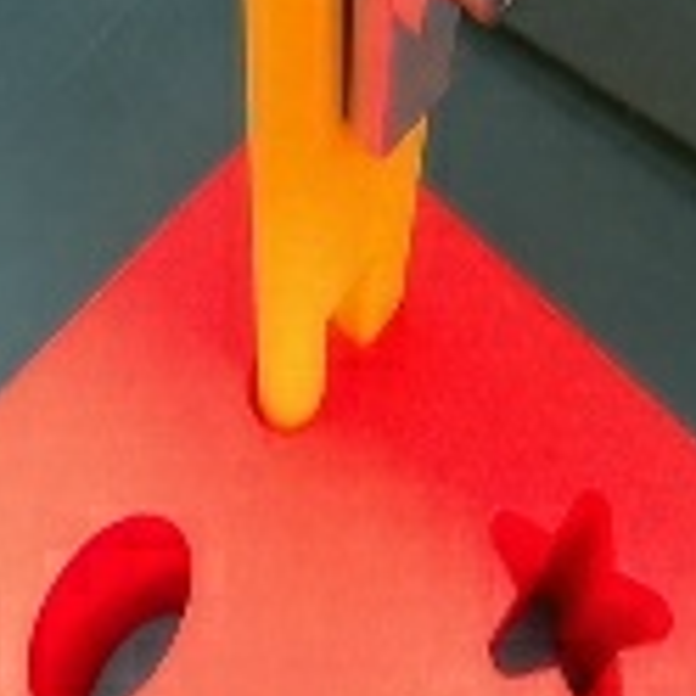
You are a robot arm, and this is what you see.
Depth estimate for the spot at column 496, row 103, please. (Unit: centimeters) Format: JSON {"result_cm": 30.7}
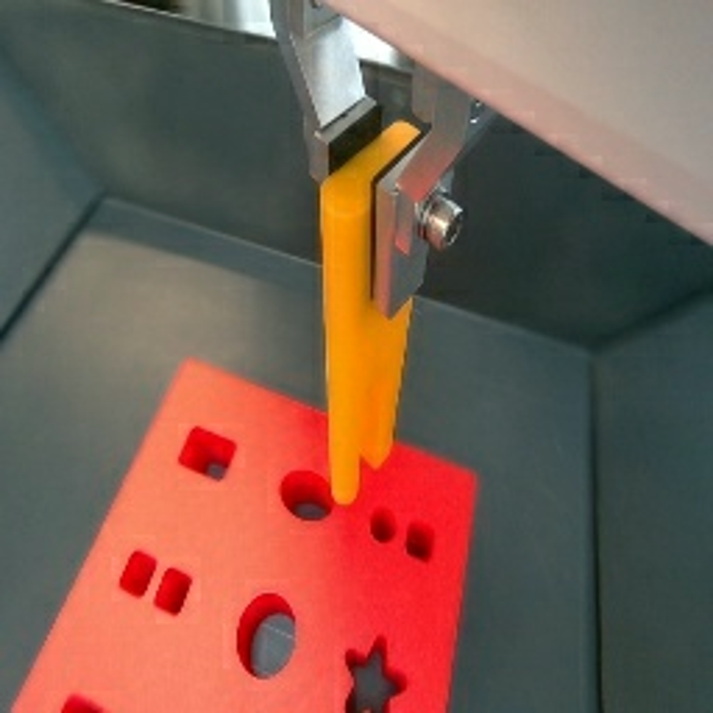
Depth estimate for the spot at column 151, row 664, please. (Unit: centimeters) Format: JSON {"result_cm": 25.0}
